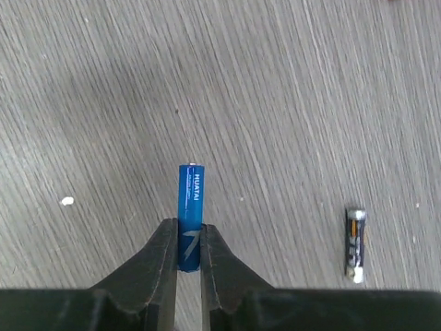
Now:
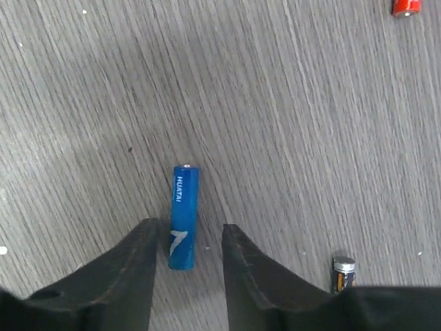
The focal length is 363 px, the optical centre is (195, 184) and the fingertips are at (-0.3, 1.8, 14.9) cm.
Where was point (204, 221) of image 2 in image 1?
[238, 175]
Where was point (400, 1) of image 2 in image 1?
out of view
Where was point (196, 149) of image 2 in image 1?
[231, 111]
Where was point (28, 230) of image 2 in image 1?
[91, 182]
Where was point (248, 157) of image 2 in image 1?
[274, 119]
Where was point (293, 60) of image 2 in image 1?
[308, 35]
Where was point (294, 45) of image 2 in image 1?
[309, 23]
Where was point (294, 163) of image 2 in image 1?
[311, 124]
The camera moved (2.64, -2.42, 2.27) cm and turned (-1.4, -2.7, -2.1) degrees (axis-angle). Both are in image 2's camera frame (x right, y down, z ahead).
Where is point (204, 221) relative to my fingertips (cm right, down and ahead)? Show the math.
Match in image 1: (238, 175)
Lens distortion: small
Corrected for the turn = (238, 175) rotated by (1.4, 2.7, 2.1) degrees = (256, 168)
Shift in y = 168 - 221 = -53 px
Pixels from centre = 168 - 184 = -16 px
Depth = (focal length × move down - pixels from centre × move ahead) / shift = (363 × (-2.42) - (-16) × 2.27) / (-53) = (-878.46 - (-36.32)) / (-53) = -842.14 / (-53) = 15.9 cm
Right of the camera = (x - centre x) × depth / focal length = (204 - 195) × 15.9 / 363 = 0.4 cm
Down from the camera = (y - centre y) × depth / focal length = (221 - 184) × 15.9 / 363 = 1.6 cm
From the fingertips = (right, down, depth) - fingertips = (0.4, 1.6, 15.9) - (-0.3, 1.8, 14.9) = (0.7, -0.2, 1.0) cm
Is that point where the fingertips would close? maybe
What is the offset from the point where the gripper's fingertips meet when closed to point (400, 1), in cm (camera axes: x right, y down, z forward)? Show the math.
Match in image 1: out of view, so can't triangulate
Depth ≈ 15.5 cm
Right of the camera ≈ 8.9 cm
Down from the camera ≈ -8.0 cm
From the fingertips = (right, down, depth) - fingertips = (8.9, -8.0, 15.5) - (-0.3, 1.8, 14.9) = (9.2, -9.8, 0.6) cm
Is that point where the fingertips would close? no
